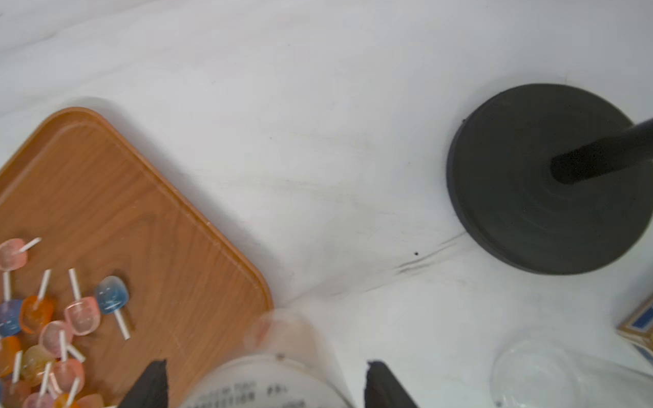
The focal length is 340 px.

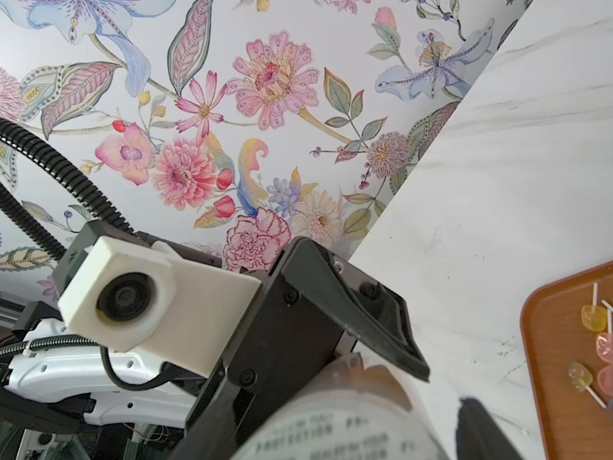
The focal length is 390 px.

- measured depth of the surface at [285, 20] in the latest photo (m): 0.622
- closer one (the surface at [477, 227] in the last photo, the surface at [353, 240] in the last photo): surface at [477, 227] in the last photo
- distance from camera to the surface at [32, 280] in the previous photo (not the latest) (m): 0.211
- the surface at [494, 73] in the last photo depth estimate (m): 0.615
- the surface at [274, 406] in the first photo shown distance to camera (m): 0.070
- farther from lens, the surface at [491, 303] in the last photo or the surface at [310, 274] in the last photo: surface at [491, 303] in the last photo
